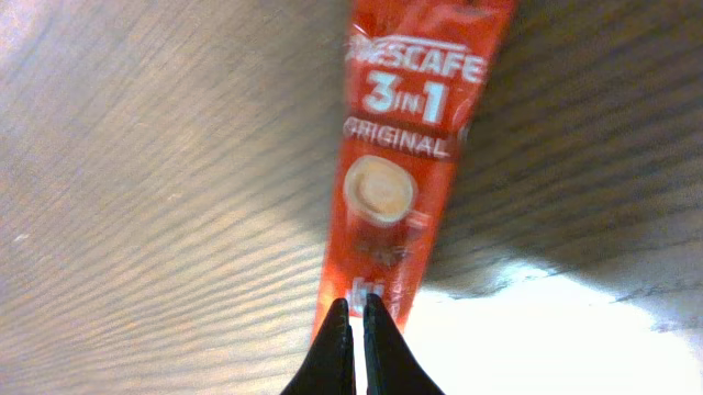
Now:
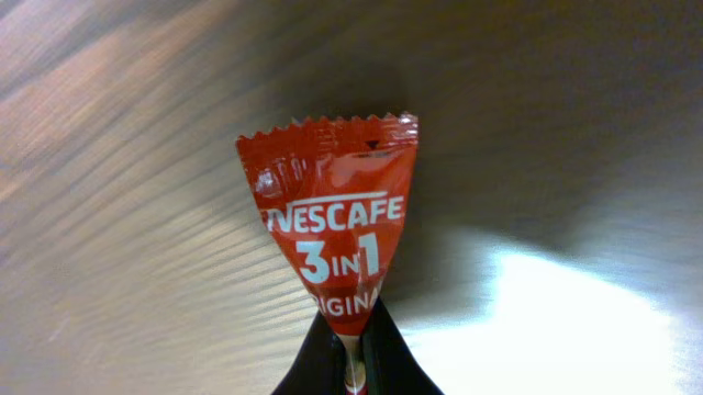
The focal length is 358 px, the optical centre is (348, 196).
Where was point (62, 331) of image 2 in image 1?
[26, 240]
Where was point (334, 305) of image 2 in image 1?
moved
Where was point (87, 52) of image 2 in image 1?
out of view
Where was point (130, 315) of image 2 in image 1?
[72, 209]
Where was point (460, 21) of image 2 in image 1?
out of view
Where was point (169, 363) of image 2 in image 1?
[99, 257]
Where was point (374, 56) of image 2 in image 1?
out of view
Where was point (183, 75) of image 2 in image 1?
out of view
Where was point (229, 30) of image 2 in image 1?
out of view
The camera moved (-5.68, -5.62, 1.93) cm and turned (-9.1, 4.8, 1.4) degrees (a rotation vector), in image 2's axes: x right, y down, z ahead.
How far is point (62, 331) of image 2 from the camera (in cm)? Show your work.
Match in image 1: (26, 240)
Lens distortion: small
Corrected for the turn = (26, 240) rotated by (9.1, -4.8, -1.4) degrees = (-29, 193)
Parallax in y = 193 - 331 = -138 px
Pixels from centre = 193 - 196 = -3 px
Depth = (focal length * move down - pixels from centre * move ahead) / parallax = (358 * (-5.62) - (-3) * 1.93) / (-138) = (-2011.96 - (-5.79)) / (-138) = -2006.17 / (-138) = 14.5 cm
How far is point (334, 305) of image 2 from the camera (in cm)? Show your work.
Match in image 1: it moved, so can't triangulate
Depth by eye ~ 7.1 cm
